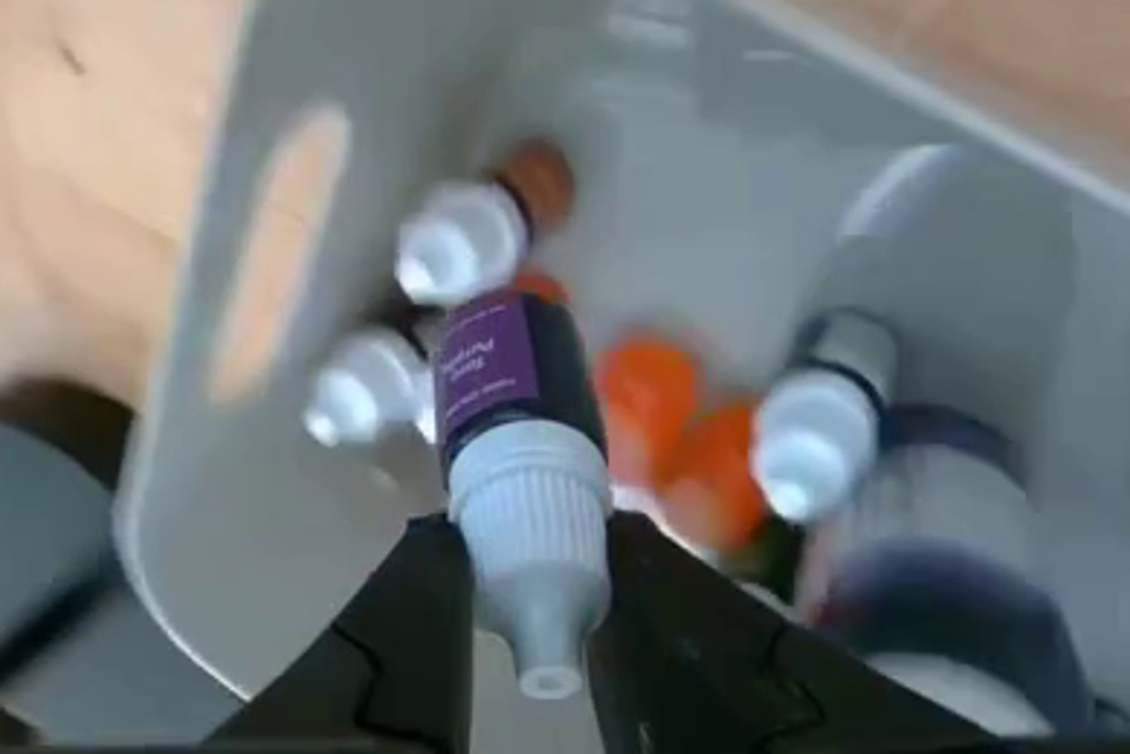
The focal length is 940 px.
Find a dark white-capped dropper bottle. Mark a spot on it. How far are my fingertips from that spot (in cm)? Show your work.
Where the fingertips would meet: pixel (517, 536), depth: about 11.0 cm
Dark white-capped dropper bottle: pixel (517, 401), depth: about 10.2 cm
Forward = object depth - fingertip depth = 10.2 - 11.0 = -0.8 cm
Right of the fingertips: about -0.1 cm
Down from the fingertips: about -1.6 cm
Distance = sqrt(forward^2 + right^2 + down^2) = sqrt((-0.8)^2 + (-0.1)^2 + (-1.6)^2) = 1.8 cm
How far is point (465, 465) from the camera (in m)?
0.099
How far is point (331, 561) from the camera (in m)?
0.183
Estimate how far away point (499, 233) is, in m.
0.156
